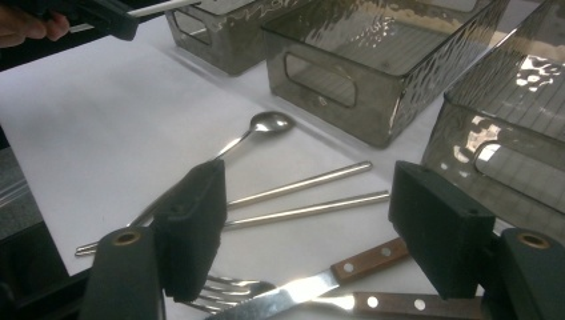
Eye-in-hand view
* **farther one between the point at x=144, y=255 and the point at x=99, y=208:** point at x=99, y=208
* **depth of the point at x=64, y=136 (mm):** 309
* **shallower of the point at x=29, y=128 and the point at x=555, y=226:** point at x=555, y=226
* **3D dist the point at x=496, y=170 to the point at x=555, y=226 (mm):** 64
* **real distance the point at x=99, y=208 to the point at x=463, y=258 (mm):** 263
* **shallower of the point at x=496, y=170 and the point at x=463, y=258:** point at x=463, y=258
